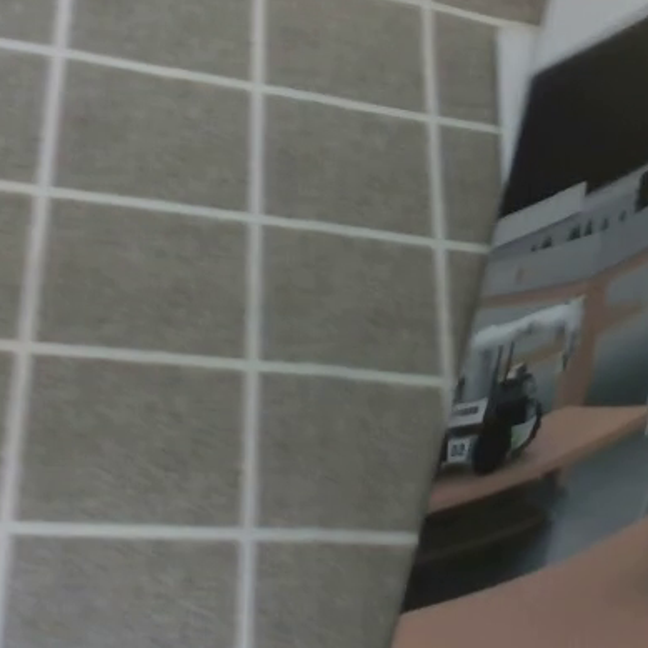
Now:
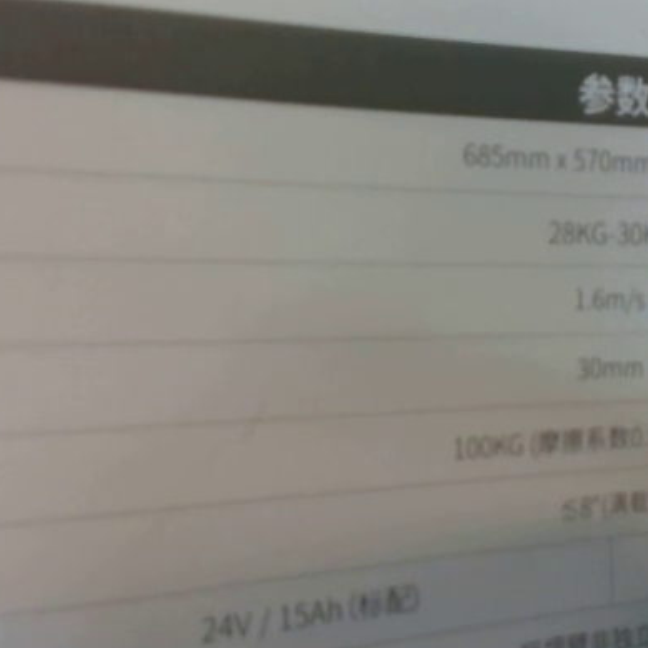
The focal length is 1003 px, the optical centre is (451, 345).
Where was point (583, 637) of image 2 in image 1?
out of view
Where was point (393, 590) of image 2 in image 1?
out of view
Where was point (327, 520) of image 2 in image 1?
out of view
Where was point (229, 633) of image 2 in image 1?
out of view
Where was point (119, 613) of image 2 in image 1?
out of view
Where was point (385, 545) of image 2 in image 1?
out of view
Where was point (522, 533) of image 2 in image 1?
out of view
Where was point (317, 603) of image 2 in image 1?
out of view
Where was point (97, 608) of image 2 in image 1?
out of view
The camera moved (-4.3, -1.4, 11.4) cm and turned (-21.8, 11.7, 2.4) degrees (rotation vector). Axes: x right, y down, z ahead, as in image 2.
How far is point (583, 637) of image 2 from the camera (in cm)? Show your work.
Same point in image 1: out of view, so can't triangulate
Estimated depth ≈ 11.5 cm
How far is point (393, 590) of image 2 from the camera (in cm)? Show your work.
Same point in image 1: out of view, so can't triangulate
Estimated depth ≈ 10.8 cm
